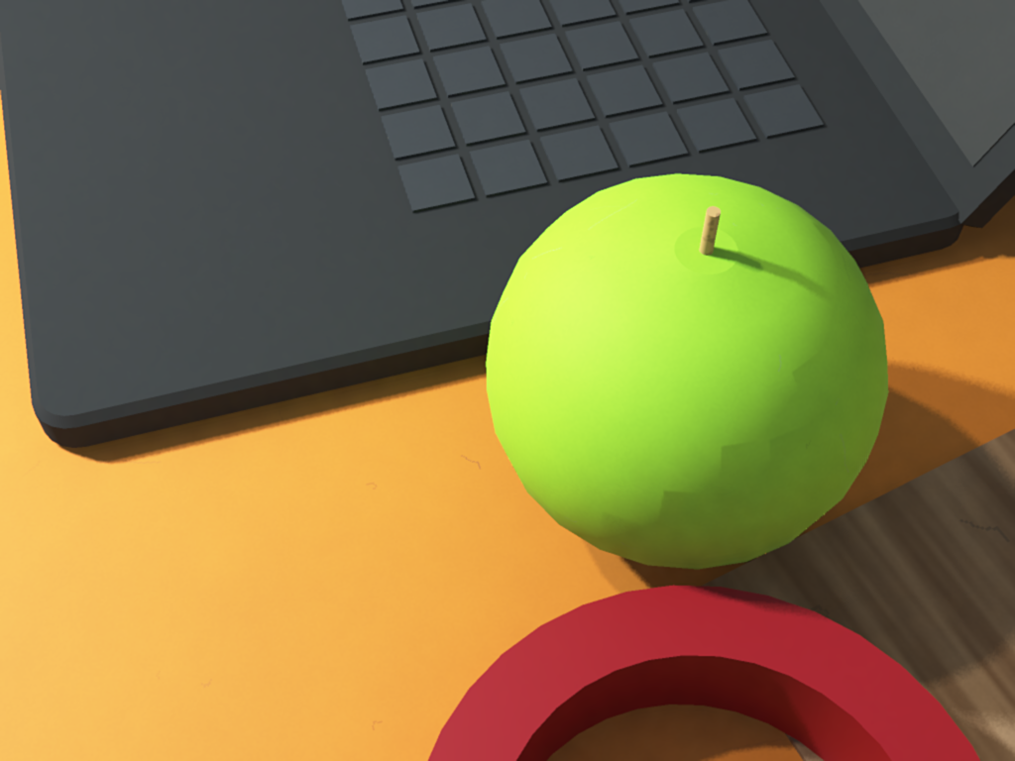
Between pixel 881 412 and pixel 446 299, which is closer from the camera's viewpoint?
pixel 881 412

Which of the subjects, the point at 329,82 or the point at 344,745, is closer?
the point at 344,745

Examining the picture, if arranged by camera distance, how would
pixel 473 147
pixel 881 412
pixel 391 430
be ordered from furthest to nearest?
pixel 473 147 → pixel 391 430 → pixel 881 412

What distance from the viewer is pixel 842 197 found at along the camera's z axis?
1.093 feet

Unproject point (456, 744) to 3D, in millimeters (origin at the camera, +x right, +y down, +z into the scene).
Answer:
(-9, 65, 236)

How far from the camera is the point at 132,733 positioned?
26.4cm

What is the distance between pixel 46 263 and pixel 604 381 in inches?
6.18

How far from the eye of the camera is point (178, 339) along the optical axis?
1.005 ft

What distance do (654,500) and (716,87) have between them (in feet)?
0.52

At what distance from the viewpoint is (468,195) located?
1.088 feet

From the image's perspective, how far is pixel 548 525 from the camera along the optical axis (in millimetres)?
292

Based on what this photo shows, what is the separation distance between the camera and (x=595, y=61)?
0.36 meters

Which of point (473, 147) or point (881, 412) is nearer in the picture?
point (881, 412)

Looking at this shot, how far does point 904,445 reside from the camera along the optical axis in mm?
304

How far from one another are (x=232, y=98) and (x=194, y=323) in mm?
76

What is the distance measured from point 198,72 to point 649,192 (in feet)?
0.53

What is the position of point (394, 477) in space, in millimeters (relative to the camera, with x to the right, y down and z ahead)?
(-25, 22, 299)

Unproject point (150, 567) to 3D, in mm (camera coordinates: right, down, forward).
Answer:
(-77, 40, 285)

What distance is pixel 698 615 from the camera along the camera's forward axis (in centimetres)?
25.1

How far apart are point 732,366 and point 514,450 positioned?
1.90 inches

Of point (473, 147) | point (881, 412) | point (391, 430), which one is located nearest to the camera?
point (881, 412)

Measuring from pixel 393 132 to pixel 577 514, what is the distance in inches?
5.39

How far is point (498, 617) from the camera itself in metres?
0.28
